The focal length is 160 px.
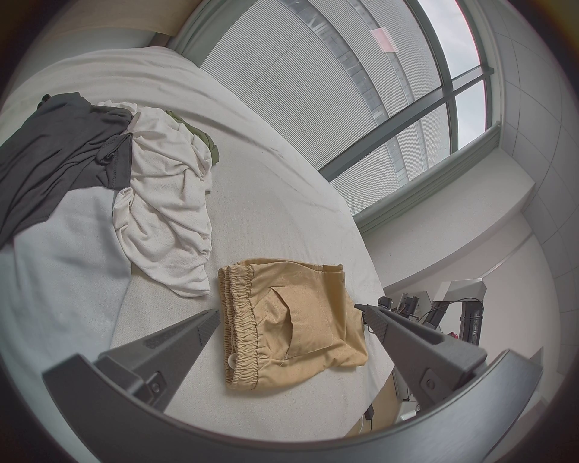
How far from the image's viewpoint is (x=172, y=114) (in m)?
0.25

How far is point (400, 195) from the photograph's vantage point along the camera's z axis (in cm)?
153.5

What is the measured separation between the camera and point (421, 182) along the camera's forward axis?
1.41 metres

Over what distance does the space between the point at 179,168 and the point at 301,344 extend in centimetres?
30.7

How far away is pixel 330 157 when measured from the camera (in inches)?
53.67

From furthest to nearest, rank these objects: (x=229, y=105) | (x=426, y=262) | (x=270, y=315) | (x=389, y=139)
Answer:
(x=426, y=262), (x=389, y=139), (x=229, y=105), (x=270, y=315)

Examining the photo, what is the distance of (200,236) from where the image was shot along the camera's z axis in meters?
0.19

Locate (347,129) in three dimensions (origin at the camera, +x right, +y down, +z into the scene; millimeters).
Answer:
(501, -890, 1155)

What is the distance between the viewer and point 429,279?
169.3cm

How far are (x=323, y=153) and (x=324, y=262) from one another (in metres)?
1.19

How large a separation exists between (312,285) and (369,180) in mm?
1542

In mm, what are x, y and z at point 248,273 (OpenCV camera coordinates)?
(-51, 52, 187)

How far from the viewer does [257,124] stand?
692 millimetres

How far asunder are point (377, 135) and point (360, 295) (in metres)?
1.34

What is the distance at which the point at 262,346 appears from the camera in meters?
0.16

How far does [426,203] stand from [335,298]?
2120mm

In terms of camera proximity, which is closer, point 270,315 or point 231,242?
point 270,315

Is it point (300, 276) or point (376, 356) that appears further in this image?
point (376, 356)

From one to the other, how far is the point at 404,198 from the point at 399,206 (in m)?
0.13

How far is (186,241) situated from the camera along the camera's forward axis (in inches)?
6.91

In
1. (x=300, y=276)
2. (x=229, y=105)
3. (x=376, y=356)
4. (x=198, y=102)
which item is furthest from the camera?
(x=229, y=105)

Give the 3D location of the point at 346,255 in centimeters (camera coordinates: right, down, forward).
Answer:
(25.1, 10.8, 66.5)

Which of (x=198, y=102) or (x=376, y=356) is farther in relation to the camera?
(x=376, y=356)
